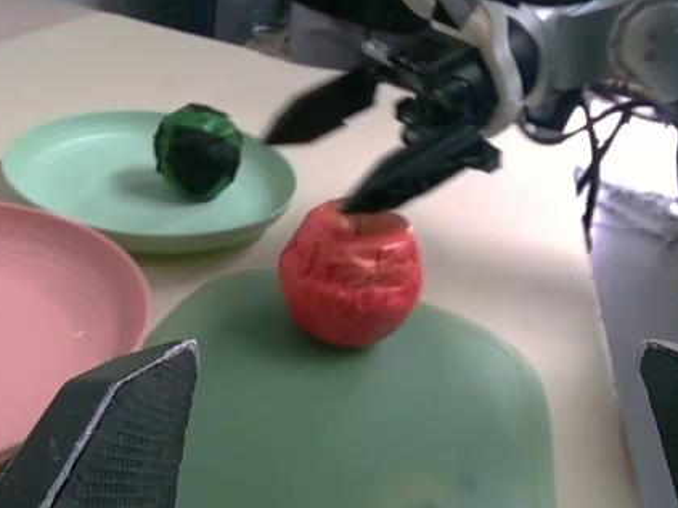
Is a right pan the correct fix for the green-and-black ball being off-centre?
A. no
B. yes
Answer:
A
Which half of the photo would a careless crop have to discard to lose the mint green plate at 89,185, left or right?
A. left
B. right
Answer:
A
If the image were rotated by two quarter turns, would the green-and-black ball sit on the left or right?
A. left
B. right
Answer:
B
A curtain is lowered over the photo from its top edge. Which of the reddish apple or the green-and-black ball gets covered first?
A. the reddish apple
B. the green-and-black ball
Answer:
B
